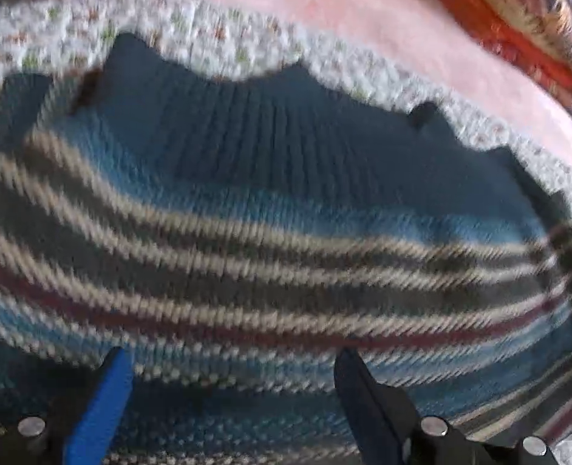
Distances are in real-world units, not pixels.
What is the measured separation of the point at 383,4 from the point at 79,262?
1.743ft

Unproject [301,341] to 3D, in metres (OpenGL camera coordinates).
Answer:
(0.007, -0.047, -0.156)

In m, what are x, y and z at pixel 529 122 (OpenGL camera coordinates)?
(0.404, 0.185, -0.497)

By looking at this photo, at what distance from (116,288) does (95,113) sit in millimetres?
79

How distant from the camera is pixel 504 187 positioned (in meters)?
0.293

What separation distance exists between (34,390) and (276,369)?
0.097 m

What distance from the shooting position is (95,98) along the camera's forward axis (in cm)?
15.2

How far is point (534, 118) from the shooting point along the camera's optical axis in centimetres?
52.2

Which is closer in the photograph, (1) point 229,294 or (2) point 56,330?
(2) point 56,330

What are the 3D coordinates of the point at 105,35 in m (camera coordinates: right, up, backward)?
(-0.122, 0.146, -0.218)

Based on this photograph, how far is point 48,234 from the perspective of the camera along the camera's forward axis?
0.404 ft

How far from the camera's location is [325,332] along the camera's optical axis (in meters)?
0.162

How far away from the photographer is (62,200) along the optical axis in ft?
0.424

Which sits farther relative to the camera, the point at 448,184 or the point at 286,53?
the point at 286,53

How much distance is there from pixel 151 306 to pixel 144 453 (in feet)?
0.194

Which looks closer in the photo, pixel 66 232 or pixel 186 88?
pixel 66 232

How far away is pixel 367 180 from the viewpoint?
0.707ft

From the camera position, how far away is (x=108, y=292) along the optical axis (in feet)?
0.437

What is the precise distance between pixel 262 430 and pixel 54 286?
0.100 m

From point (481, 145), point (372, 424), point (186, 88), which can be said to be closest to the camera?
point (372, 424)

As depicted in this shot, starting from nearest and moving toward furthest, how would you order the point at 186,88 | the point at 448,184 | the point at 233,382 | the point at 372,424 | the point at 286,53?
the point at 372,424 < the point at 233,382 < the point at 186,88 < the point at 448,184 < the point at 286,53

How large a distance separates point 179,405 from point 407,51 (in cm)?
44.3

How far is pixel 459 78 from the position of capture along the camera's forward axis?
1.428ft
